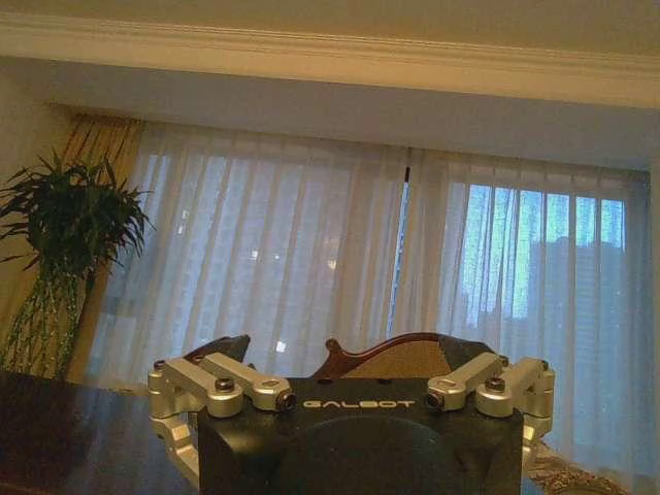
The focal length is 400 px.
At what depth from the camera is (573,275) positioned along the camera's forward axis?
254.7 centimetres

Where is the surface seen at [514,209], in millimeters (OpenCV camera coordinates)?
(1257, -277, 2686)

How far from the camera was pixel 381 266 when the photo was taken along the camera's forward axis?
2.678 m

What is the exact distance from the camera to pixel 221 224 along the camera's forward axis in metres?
2.835

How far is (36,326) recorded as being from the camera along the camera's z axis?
2019mm

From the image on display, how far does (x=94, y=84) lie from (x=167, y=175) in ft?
2.462

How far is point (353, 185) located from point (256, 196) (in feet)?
2.257

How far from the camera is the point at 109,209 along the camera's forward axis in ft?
6.987

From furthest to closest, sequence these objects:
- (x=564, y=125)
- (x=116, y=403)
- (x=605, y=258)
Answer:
(x=605, y=258)
(x=564, y=125)
(x=116, y=403)

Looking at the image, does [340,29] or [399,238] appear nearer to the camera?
[340,29]

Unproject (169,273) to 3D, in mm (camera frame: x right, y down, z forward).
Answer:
(-1090, 158, 2796)

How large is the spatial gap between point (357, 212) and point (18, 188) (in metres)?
1.929

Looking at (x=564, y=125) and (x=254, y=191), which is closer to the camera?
(x=564, y=125)

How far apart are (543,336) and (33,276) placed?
3344 millimetres

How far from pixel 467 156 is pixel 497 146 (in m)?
0.380

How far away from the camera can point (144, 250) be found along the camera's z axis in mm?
2841

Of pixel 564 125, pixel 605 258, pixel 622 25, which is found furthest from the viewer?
pixel 605 258

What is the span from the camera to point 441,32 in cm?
188.2

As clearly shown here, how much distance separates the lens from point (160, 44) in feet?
7.070

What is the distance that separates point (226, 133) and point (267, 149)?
348mm

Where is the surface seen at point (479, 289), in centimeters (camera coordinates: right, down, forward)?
(99.1, 24.8, 261.0)

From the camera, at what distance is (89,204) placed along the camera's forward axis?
6.812 feet
